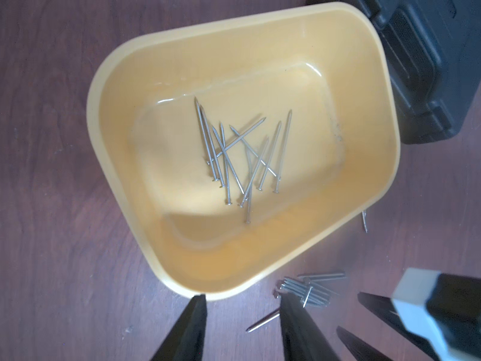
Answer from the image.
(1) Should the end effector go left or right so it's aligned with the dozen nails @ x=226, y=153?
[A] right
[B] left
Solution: B
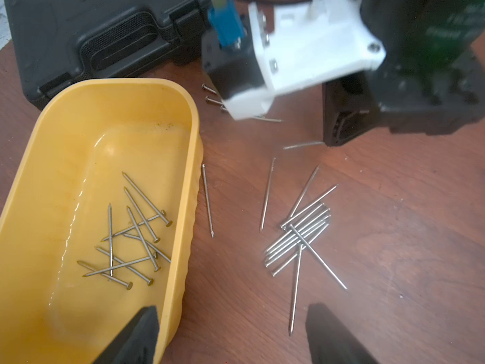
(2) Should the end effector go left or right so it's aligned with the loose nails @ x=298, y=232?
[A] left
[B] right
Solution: B
